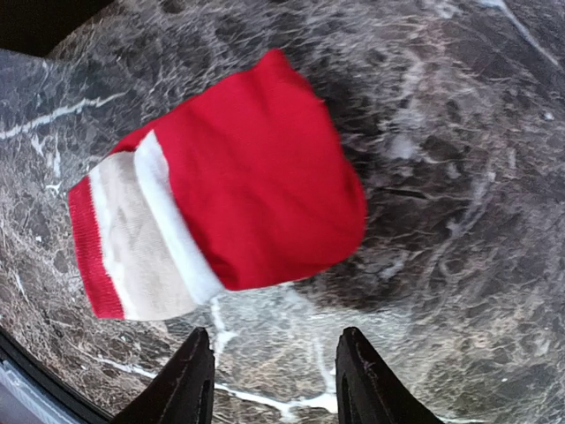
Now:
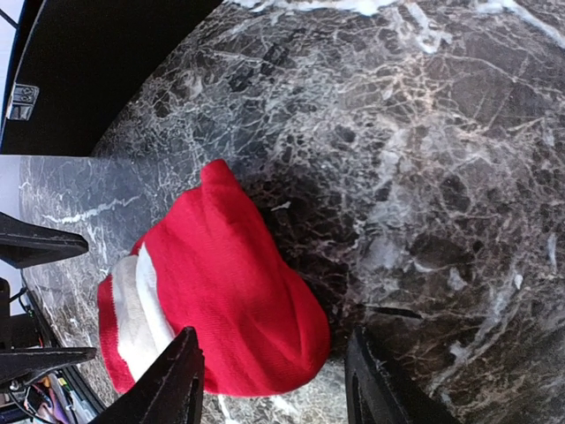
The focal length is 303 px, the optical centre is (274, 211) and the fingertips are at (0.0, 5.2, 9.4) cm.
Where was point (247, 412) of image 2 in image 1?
[249, 316]
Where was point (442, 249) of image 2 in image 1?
[445, 148]
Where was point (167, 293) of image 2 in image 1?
[184, 182]
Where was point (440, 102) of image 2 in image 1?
[450, 50]
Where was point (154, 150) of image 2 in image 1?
[155, 45]
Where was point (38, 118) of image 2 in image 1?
out of view
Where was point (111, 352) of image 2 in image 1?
[92, 267]
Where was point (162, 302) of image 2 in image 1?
[177, 193]
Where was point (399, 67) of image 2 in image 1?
[424, 20]
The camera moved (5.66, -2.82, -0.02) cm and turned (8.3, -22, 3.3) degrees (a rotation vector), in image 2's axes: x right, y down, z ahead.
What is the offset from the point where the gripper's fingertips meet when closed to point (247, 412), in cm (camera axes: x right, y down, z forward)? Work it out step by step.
Same point in image 1: (249, 316)
Lens distortion: significant, but it mostly cancels in the depth
With the camera's turn undone = (249, 316) rotated by (-8.3, 22, -3.3) degrees = (379, 373)
Shift in x = 379 - 247 = 132 px
Pixels from centre = 379 - 274 = 105 px
Depth = (focal length · move right - pixels from centre · move ahead) / shift = (303 · 5.66 - 105 · (-0.02)) / 132 = (1714.98 - (-2.1)) / 132 = 1717.08 / 132 = 13.0 cm
Right of the camera ≈ -1.4 cm
Down from the camera ≈ 10.2 cm
Offset = (right, down, depth) - fingertips = (-1.4, 10.2, 13.0) - (0.0, 5.2, 9.4) = (-1.4, 5.0, 3.6) cm
If I closed now, would that point be between the fingertips? no
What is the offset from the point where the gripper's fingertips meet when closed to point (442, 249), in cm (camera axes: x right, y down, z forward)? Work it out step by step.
Same point in image 1: (445, 148)
Lens distortion: too large to triangulate
Depth ≈ 7.8 cm
Right of the camera ≈ 4.9 cm
Down from the camera ≈ 1.1 cm
Offset = (right, down, depth) - fingertips = (4.9, 1.1, 7.8) - (0.0, 5.2, 9.4) = (4.9, -4.1, -1.6) cm
If I closed now, would that point be between the fingertips? no
